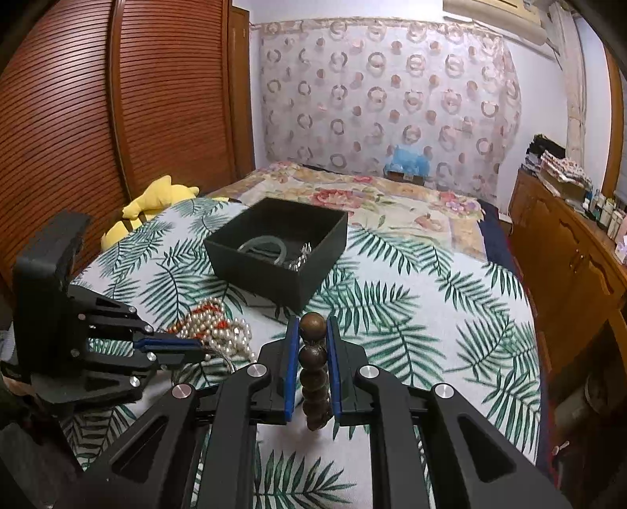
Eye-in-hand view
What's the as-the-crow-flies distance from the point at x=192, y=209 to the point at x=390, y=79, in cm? 190.7 cm
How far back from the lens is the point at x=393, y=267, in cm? 30.0 cm
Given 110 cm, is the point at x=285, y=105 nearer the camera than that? no
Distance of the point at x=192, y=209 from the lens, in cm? 46.8 cm
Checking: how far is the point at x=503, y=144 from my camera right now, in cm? 136.1 cm
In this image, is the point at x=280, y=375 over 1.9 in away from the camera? yes
